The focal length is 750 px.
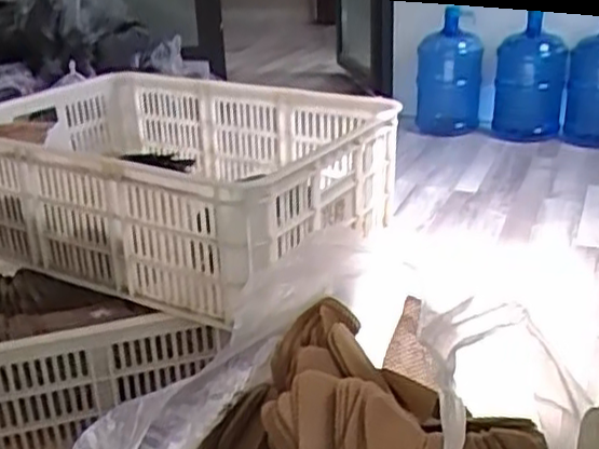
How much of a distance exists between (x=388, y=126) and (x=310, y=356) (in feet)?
1.747

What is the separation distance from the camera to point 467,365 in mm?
707

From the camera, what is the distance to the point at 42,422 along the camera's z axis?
1055 millimetres

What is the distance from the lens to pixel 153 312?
1.050 metres

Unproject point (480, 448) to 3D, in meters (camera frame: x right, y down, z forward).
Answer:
(0.174, 0.215, 0.726)

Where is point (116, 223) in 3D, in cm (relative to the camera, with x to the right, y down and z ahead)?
(-25.3, -0.1, 103.1)

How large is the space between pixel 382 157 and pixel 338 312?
17.47 inches

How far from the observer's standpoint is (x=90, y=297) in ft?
3.717

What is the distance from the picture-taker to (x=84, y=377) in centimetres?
104.4

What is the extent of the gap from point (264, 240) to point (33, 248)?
0.438m

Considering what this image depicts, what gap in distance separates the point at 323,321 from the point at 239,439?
181 millimetres

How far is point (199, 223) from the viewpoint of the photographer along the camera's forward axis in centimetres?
93.4

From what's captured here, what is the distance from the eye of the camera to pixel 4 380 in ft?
3.321

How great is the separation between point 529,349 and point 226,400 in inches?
12.57

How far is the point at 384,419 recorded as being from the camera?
0.756 m

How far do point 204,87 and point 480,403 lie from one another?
90.0cm

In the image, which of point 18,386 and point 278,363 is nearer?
point 278,363

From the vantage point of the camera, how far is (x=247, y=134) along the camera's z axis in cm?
149.9

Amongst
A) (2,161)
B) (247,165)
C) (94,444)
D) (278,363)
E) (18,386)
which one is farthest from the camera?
(247,165)

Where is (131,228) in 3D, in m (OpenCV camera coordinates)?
(-0.228, 0.005, 1.013)

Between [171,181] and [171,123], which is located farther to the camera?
[171,123]

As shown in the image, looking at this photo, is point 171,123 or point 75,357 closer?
point 75,357

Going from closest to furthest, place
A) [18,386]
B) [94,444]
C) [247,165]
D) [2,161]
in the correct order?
[94,444]
[18,386]
[2,161]
[247,165]
